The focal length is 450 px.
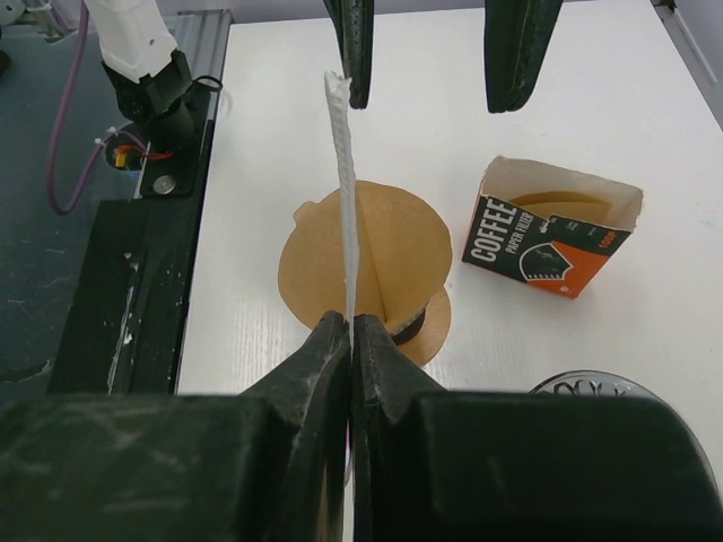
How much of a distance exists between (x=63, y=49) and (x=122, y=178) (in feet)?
1.071

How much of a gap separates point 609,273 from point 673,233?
0.104 m

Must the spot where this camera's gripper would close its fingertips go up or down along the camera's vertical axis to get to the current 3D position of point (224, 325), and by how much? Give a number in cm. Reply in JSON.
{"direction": "down", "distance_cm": 4.7}

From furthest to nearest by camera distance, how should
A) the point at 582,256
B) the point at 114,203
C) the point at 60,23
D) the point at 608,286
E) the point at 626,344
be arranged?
1. the point at 60,23
2. the point at 114,203
3. the point at 608,286
4. the point at 626,344
5. the point at 582,256

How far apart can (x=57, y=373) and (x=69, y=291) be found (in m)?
0.099

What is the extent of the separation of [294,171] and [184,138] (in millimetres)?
156

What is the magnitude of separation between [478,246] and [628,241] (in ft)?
0.644

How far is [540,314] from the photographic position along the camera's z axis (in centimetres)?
48.6

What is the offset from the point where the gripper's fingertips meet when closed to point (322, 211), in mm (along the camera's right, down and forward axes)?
(-21, -55, 139)

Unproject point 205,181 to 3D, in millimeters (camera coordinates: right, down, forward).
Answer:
(-207, -116, 594)

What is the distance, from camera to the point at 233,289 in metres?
0.518

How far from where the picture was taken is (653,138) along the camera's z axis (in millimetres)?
593

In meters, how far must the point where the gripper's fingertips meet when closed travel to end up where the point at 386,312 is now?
0.191

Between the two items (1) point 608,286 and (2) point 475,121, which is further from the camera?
(2) point 475,121

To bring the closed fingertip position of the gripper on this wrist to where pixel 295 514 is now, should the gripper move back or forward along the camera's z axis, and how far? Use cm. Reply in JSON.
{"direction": "back", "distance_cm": 9.7}

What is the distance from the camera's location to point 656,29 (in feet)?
2.266

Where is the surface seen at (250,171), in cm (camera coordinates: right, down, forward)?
(-14.6, -13.0, 59.8)

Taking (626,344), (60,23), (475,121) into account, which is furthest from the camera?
(60,23)

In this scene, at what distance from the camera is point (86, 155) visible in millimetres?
622

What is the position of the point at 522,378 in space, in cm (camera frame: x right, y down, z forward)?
(16.9, 11.5, 45.5)

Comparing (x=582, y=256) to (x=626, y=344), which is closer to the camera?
(x=582, y=256)

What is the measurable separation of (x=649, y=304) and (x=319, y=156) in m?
0.437

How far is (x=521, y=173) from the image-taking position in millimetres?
431

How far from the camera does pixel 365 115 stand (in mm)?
635

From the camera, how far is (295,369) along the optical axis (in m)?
0.094

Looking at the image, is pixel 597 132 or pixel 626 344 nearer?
pixel 626 344

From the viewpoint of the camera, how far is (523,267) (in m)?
0.477
